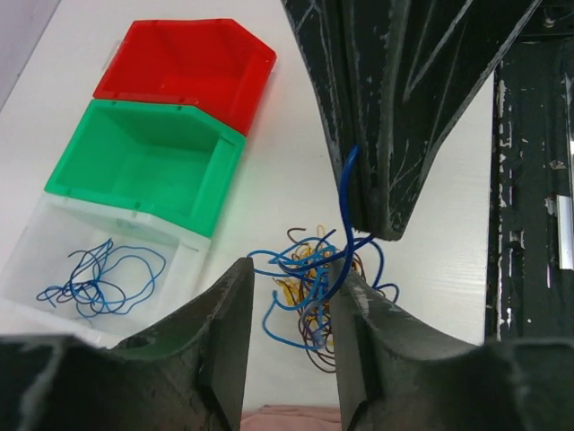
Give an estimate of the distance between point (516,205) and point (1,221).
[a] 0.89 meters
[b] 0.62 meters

b

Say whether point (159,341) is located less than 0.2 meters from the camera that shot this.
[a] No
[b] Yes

b

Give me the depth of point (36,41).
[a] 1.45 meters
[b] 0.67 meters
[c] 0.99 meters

b

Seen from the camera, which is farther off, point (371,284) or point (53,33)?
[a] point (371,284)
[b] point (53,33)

b

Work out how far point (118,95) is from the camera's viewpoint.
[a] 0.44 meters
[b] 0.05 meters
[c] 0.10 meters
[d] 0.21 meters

a

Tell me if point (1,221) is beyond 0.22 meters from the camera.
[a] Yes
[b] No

a

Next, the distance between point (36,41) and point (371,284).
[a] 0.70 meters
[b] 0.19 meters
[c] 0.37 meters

a

